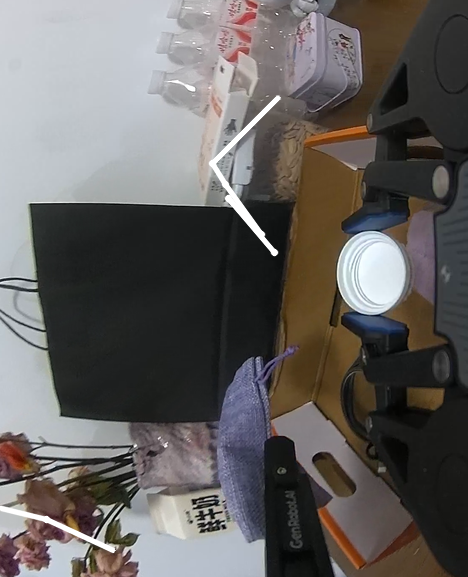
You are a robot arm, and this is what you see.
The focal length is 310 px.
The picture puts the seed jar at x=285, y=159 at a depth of thirty-one centimetres.
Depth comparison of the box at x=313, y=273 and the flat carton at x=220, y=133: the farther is the box.
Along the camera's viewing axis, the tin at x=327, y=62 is twenty-five centimetres out.
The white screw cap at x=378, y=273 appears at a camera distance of twelve centimetres.
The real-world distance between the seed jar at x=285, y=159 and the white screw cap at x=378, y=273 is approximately twenty-four centimetres.
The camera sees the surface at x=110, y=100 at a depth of thirty-three centimetres.
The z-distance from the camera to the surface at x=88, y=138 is thirty-four centimetres.
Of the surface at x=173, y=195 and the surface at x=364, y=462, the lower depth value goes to the surface at x=364, y=462.
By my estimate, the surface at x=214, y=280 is thirty-one centimetres from the camera.
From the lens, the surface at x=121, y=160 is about thirty-six centimetres away.
